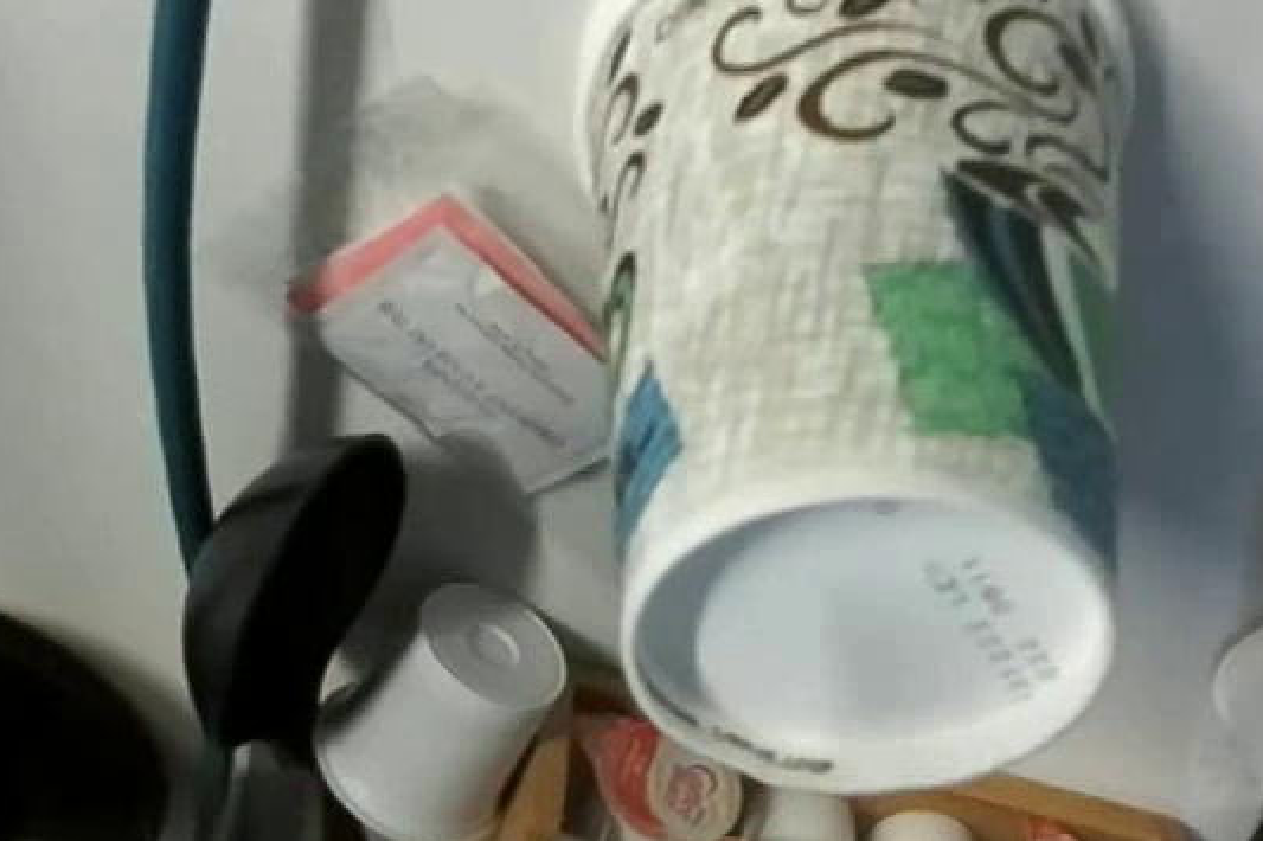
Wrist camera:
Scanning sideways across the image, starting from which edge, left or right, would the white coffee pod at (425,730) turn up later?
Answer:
right
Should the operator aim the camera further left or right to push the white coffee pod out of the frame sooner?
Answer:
right
